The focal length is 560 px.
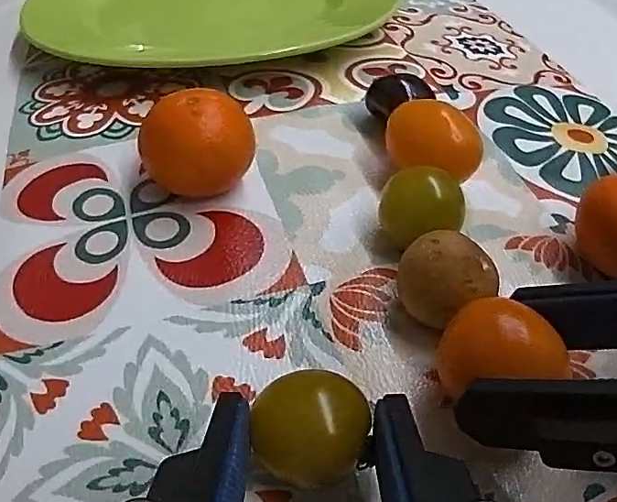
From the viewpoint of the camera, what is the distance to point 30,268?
0.167 m

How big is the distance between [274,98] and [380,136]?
0.165ft

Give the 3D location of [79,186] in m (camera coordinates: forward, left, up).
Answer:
(0.193, 0.084, 0.024)

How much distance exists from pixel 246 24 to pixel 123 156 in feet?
0.389

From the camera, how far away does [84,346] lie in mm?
148

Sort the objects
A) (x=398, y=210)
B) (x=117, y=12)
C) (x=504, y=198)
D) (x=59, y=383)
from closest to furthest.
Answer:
(x=59, y=383), (x=398, y=210), (x=504, y=198), (x=117, y=12)

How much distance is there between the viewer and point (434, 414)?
0.140 metres

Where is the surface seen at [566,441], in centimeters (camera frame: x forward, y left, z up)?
(9.8, -5.1, -3.7)

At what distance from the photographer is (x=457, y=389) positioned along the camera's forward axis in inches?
5.09

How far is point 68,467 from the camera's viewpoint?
0.406 ft

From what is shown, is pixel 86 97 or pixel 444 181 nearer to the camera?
pixel 444 181

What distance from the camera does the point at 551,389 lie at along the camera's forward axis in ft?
0.347

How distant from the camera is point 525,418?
4.32 inches

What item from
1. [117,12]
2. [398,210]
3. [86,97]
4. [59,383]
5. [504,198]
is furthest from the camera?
[117,12]

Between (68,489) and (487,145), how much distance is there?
19.6cm

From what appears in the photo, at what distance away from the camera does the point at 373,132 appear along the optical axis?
22.4cm

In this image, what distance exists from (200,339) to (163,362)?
13mm

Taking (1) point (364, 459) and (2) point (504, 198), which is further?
(2) point (504, 198)

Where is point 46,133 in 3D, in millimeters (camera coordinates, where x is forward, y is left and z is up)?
(216, 110, 50)

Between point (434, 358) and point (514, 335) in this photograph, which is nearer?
point (514, 335)

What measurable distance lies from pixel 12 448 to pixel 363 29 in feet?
0.726

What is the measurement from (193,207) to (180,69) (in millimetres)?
100

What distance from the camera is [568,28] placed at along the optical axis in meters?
0.330
